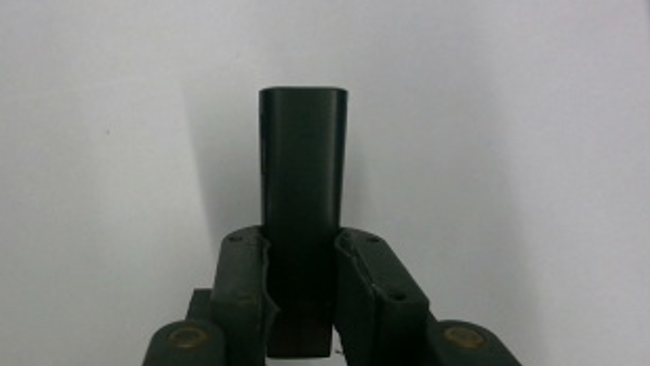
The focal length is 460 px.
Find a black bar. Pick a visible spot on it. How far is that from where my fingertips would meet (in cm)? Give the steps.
Where the fingertips would meet: at (298, 265), depth ≈ 11.2 cm
Black bar: at (301, 110), depth ≈ 8.4 cm
Forward = object depth − fingertip depth = 8.4 − 11.2 = -2.8 cm
Right of the fingertips ≈ -0.2 cm
Down from the fingertips ≈ -3.0 cm
Straight-line distance = √(forward² + right² + down²) = √((-2.8)² + (-0.2)² + (-3.0)²) = 4.1 cm
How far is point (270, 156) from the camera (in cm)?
8.8
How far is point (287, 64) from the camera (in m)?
0.130
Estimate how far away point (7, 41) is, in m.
0.126
